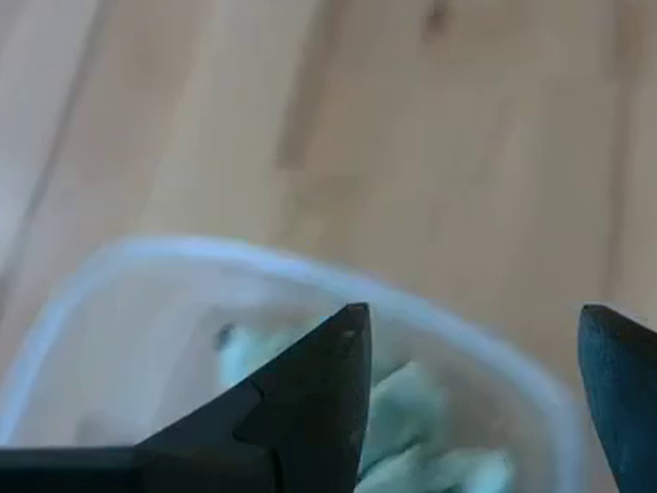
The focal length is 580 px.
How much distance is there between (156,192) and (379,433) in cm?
12.0

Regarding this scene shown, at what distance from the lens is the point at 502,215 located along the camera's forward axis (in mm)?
180

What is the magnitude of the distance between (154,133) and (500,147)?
0.128m

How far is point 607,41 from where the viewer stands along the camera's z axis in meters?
0.183

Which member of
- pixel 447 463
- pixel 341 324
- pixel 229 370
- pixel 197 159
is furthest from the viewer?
pixel 197 159

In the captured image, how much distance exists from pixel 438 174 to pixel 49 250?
14.4 cm

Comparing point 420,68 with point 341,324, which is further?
point 420,68

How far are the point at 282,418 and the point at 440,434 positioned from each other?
0.113m

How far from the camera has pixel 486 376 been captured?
6.67 inches

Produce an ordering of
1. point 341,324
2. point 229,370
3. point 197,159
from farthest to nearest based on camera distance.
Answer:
point 197,159 → point 229,370 → point 341,324

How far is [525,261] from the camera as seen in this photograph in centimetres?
17.4

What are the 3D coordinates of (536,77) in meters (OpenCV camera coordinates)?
(0.071, -0.058, 0.187)

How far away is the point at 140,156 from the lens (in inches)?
8.94

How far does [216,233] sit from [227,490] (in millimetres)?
164

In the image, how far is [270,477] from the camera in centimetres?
5.8

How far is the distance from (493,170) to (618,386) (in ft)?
0.368

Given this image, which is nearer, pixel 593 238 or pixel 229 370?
pixel 593 238

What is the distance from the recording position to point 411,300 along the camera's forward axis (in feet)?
0.596

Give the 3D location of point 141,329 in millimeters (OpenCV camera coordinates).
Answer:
(-61, 28, 209)

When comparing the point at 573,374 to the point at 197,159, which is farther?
the point at 197,159

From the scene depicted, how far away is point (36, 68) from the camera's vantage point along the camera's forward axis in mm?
253

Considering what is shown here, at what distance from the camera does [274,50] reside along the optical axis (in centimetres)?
22.1

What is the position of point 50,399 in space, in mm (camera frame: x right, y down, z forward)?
(-91, 51, 213)
